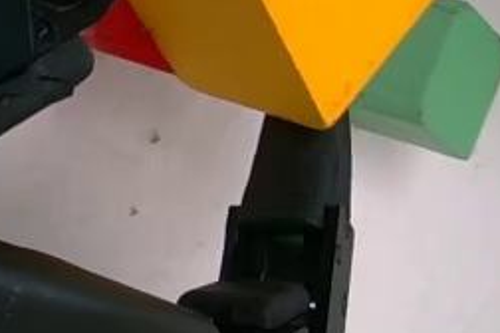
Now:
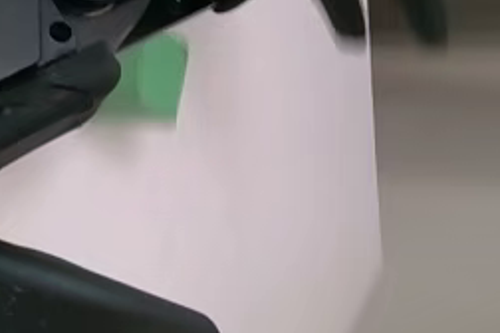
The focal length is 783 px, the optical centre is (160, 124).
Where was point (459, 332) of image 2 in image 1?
out of view
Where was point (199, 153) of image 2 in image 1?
[496, 189]
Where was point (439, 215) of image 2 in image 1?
out of view
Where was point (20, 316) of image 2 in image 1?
on the gripper
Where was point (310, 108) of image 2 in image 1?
out of view
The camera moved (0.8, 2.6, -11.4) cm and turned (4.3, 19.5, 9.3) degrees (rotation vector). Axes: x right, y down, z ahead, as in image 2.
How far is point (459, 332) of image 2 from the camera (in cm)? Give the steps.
Same point in image 1: out of view, so can't triangulate
Depth by eye ≈ 80.7 cm
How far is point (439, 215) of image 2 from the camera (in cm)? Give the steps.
Same point in image 1: out of view, so can't triangulate
Depth by eye ≈ 97.2 cm
